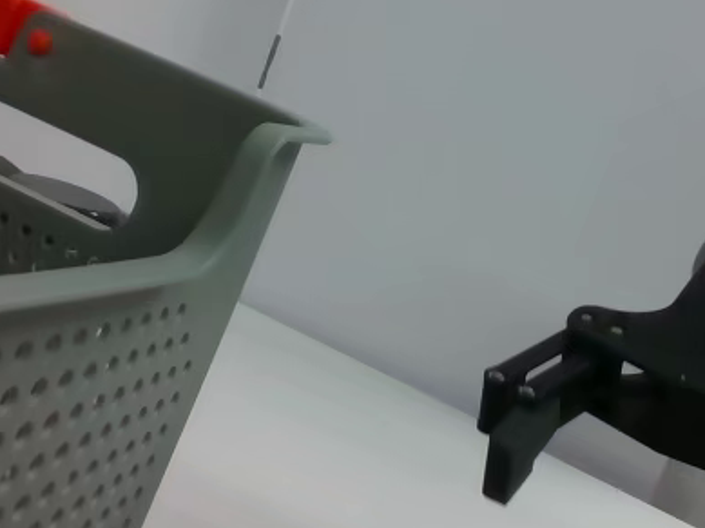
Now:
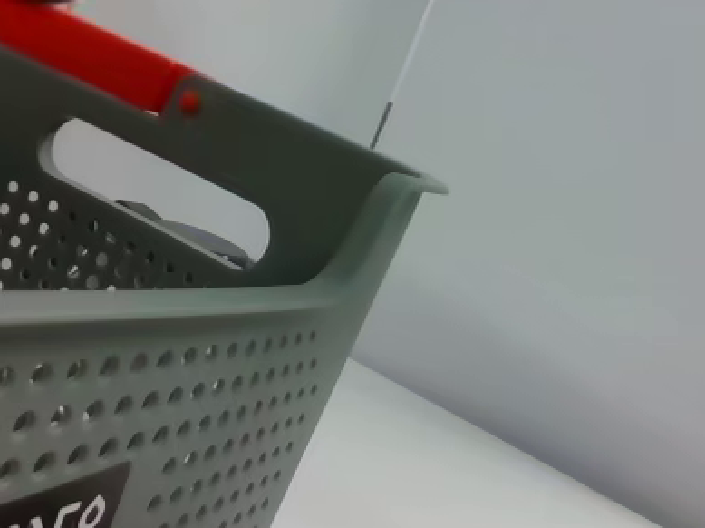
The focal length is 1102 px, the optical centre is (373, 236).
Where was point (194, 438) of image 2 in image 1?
[40, 439]
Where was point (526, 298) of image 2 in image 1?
[424, 237]
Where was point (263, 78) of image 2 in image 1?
[136, 13]
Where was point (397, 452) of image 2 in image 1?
[295, 404]
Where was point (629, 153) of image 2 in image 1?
[525, 85]
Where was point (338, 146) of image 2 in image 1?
[209, 90]
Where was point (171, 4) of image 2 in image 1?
out of view
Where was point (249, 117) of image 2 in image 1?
[108, 59]
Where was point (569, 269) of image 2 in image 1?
[467, 206]
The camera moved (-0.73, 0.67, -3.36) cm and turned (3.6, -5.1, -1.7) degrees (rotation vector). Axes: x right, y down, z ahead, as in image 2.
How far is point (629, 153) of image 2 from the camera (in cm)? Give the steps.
In image 1: (525, 85)
Lens distortion: small
Without the rotation = (525, 85) rotated by (-3.6, 5.1, 1.7) degrees = (629, 159)
Parallax in y = 159 − 153 = 6 px, too small to triangulate
Estimated depth ≈ 84.3 cm
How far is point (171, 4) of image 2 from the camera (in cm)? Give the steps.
In image 1: out of view, so can't triangulate
Estimated depth ≈ 61.5 cm
